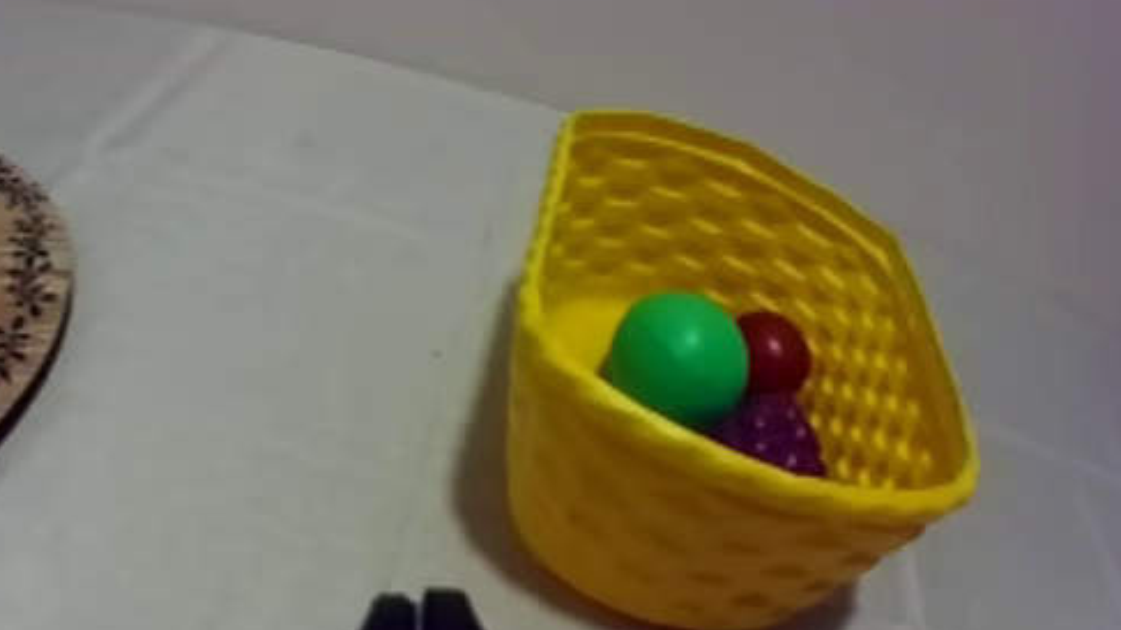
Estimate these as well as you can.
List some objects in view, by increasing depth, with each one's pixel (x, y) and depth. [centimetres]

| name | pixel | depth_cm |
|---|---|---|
| purple toy grapes | [772, 431] | 34.7 |
| green ball | [682, 357] | 36.4 |
| red ball | [779, 355] | 40.1 |

